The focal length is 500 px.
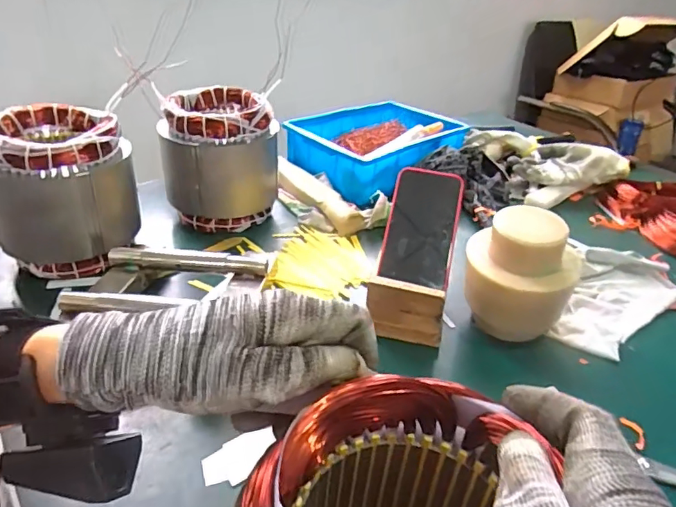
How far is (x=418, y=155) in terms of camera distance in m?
0.802

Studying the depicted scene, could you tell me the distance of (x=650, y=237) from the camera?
30.29 inches

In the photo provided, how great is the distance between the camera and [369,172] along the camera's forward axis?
75.9 cm

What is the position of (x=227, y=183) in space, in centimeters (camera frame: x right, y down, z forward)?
(-17.3, -11.0, 78.8)

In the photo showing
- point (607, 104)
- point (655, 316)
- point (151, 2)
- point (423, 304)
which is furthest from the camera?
point (607, 104)

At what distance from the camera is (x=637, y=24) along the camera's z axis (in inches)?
59.50

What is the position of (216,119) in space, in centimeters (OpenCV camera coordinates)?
(-14.6, -16.1, 60.6)

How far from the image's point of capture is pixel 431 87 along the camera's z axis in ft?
5.768

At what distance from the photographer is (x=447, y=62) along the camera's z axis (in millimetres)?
1711

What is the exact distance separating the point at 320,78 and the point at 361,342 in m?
1.492

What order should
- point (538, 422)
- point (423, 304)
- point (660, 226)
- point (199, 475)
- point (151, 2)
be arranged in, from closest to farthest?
point (538, 422), point (199, 475), point (423, 304), point (660, 226), point (151, 2)

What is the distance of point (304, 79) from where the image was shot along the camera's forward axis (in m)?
1.603

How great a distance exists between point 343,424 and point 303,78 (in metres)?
1.498

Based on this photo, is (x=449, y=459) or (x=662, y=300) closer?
(x=449, y=459)

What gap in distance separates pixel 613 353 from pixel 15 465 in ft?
1.745

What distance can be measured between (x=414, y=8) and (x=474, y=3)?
22.7 cm

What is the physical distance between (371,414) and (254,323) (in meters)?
0.074

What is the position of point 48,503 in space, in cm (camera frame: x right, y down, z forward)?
(-20.8, 18.0, 36.3)

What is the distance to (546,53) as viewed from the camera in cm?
183.2

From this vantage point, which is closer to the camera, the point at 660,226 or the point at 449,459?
the point at 449,459

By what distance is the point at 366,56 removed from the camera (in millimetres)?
1601

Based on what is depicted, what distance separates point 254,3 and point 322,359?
1.150 m

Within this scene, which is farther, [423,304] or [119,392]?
[423,304]
